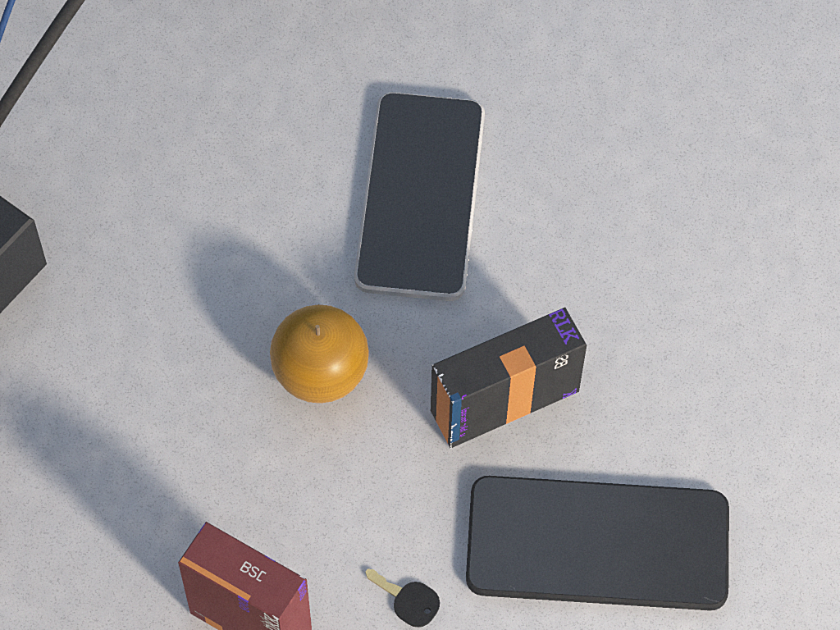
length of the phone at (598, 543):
0.15m
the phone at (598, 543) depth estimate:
1.40m
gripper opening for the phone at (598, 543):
0.07m
